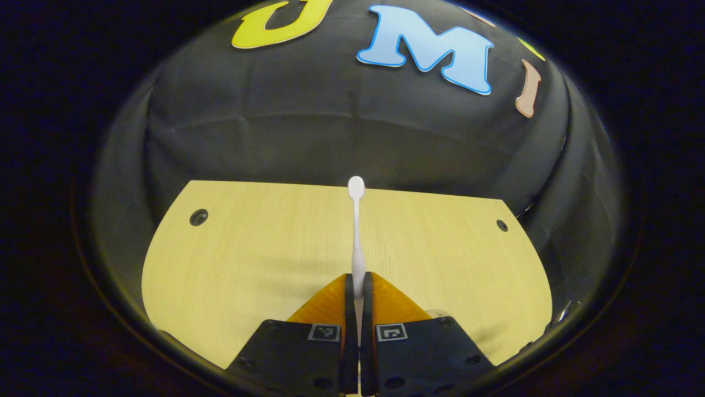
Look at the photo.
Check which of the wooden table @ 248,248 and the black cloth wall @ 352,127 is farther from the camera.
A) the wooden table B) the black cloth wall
B)
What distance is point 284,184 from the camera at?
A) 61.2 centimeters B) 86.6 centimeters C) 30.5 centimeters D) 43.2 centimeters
D)
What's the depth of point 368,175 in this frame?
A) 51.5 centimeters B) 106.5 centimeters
A)
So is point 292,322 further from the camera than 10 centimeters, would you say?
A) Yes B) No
B)
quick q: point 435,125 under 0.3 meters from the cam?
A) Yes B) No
B)
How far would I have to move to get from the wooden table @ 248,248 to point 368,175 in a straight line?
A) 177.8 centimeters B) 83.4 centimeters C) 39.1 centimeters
C)
